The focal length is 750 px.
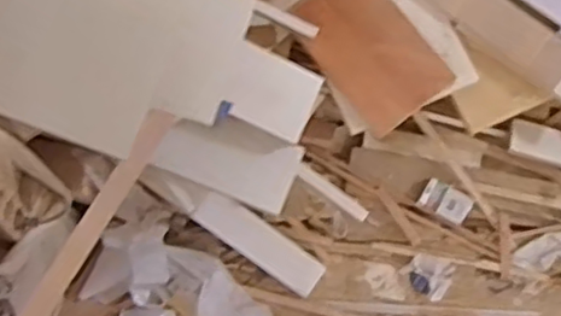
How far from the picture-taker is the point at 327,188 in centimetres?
151.2

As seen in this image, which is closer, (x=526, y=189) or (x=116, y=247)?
(x=116, y=247)

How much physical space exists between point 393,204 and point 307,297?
258 mm

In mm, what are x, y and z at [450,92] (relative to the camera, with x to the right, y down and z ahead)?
(323, -122, 1460)

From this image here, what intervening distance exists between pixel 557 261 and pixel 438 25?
1.716 feet

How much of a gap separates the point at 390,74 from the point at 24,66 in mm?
684

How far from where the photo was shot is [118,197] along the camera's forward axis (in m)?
1.234

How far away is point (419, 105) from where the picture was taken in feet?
4.793

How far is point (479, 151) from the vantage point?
60.72 inches

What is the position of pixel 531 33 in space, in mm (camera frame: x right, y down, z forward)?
(484, -237, 1498)

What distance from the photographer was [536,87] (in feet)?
4.826

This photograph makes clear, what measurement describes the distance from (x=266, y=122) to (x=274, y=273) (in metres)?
0.313

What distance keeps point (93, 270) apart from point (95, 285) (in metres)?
0.028

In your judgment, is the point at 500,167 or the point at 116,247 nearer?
the point at 116,247

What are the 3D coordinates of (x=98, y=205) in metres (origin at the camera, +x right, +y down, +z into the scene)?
(-0.298, 0.079, 1.224)

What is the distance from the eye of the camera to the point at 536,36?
1.496 m

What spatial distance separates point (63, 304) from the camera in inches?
55.15

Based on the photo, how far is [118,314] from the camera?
55.10 inches

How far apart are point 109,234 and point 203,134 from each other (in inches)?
11.26

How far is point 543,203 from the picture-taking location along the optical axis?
153.3 centimetres
